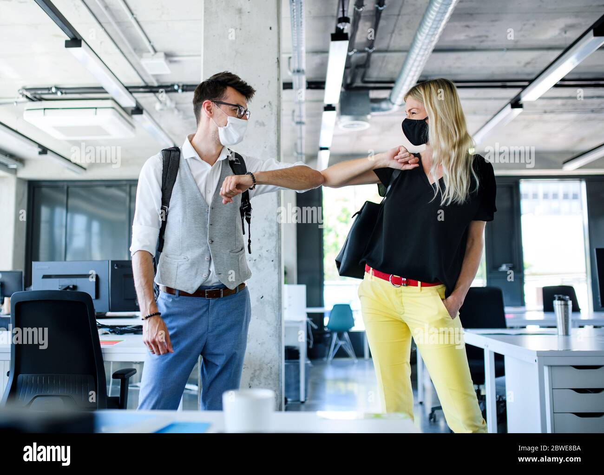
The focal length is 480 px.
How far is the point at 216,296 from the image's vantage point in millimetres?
1677

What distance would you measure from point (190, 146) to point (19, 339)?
122 cm

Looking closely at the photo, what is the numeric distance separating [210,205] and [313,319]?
23.1 ft

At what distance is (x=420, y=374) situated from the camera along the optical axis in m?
4.61

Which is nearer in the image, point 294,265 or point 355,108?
point 355,108

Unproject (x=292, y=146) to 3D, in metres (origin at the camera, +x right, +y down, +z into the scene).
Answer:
(-0.16, -1.57, 8.34)

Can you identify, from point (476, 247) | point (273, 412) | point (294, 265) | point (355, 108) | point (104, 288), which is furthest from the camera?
point (294, 265)

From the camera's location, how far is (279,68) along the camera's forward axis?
2.81 meters

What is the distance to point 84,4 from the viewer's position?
4117 mm

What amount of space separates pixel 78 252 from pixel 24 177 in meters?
1.67

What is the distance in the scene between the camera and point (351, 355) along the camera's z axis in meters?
7.98

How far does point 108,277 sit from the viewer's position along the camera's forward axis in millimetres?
3373

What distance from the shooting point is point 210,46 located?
2.79m

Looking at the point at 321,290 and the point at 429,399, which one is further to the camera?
the point at 321,290

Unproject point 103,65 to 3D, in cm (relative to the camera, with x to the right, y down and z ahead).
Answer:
(-176, -152, 426)

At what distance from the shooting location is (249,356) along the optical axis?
8.66 ft

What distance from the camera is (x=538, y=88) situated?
15.4 ft

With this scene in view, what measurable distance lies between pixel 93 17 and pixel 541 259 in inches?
323

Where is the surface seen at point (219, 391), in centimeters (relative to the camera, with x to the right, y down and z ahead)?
(-29, 54, 170)

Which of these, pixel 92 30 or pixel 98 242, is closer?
pixel 92 30

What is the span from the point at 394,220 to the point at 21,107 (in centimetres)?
628

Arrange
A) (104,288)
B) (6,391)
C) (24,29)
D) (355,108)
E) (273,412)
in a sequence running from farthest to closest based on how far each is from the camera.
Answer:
(355,108), (24,29), (104,288), (6,391), (273,412)

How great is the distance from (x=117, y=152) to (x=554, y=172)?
802 cm
